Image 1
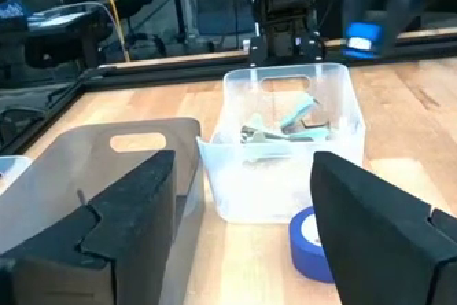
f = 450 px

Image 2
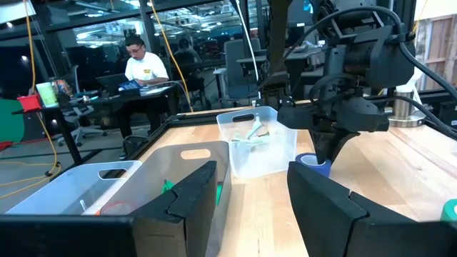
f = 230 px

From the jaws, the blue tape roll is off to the right as seen in the photo.
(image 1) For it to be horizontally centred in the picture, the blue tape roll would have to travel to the left.
